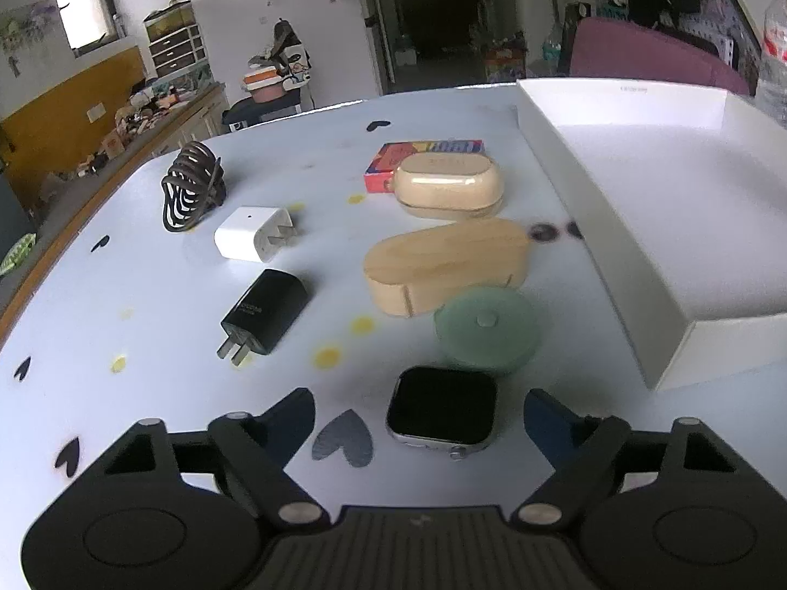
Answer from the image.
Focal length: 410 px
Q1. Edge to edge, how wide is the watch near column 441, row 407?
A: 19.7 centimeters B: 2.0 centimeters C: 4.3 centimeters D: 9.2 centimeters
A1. C

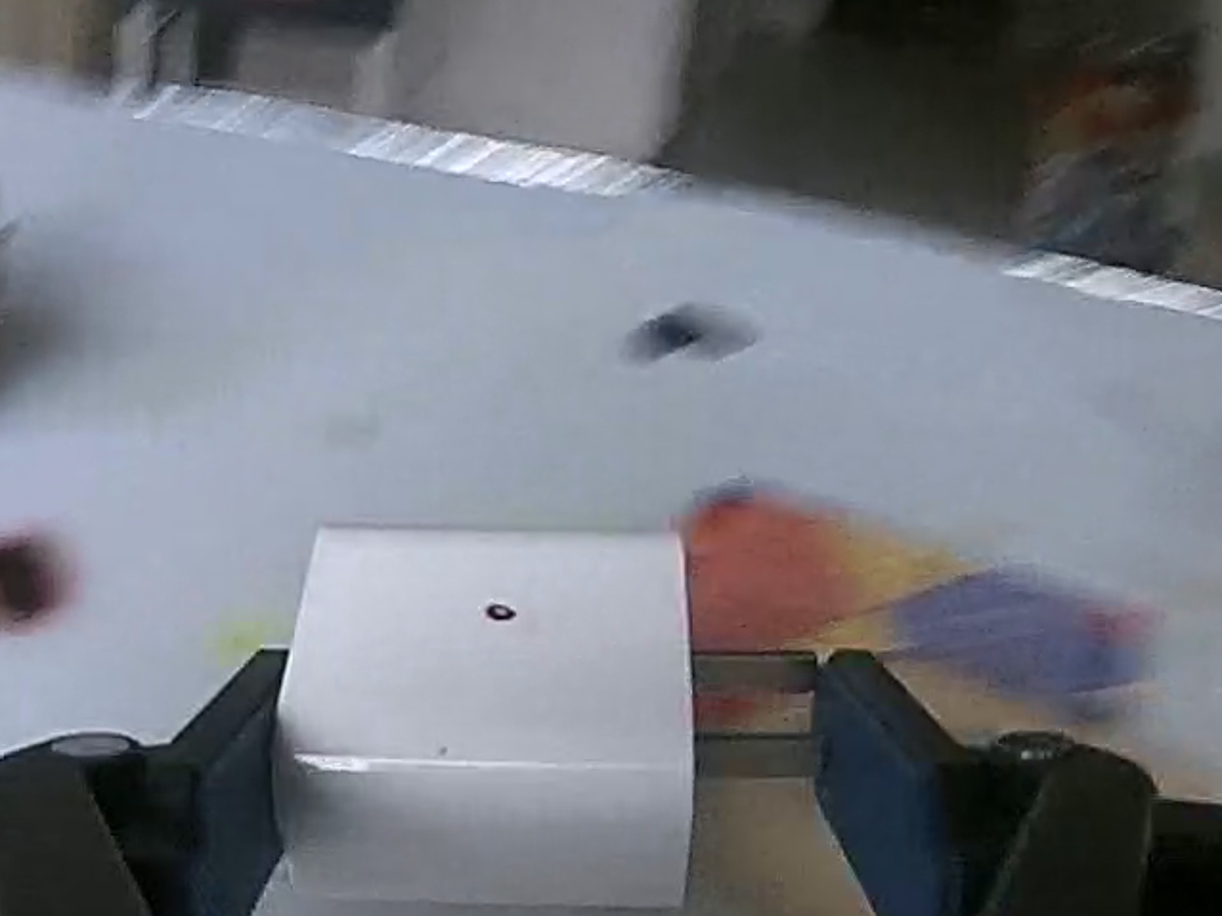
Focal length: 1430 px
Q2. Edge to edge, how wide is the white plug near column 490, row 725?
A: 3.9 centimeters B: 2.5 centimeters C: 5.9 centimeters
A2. A

